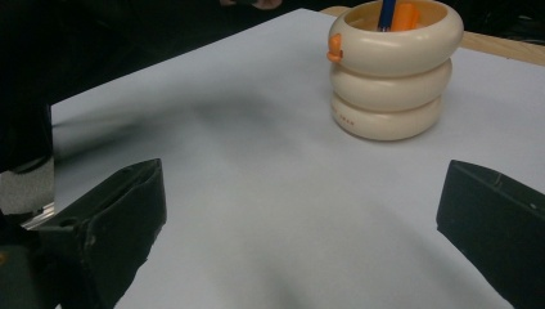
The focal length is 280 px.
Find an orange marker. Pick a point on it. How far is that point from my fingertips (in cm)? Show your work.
Where the fingertips would meet: at (294, 170), depth ≈ 11.2 cm
Orange marker: at (405, 14), depth ≈ 24.4 cm
Forward = object depth − fingertip depth = 24.4 − 11.2 = 13.2 cm
Right of the fingertips ≈ 10.8 cm
Down from the fingertips ≈ -12.9 cm
Total distance = √(forward² + right² + down²) = √(13.2² + 10.8² + (-12.9)²) = 21.4 cm
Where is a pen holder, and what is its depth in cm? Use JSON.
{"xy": [392, 66], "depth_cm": 20.4}
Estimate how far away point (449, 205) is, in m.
0.080
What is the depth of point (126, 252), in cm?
6.9
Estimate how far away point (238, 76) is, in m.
0.409
